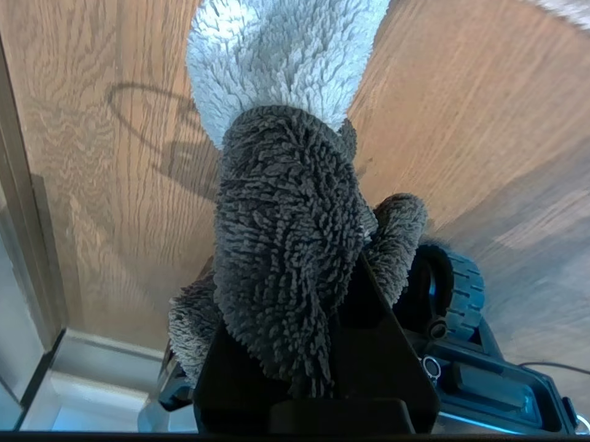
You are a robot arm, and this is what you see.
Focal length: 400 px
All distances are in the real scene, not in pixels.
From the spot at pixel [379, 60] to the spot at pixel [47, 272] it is 0.686 meters.
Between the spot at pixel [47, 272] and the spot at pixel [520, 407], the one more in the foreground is the spot at pixel [520, 407].
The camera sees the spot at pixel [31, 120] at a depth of 0.464 meters.
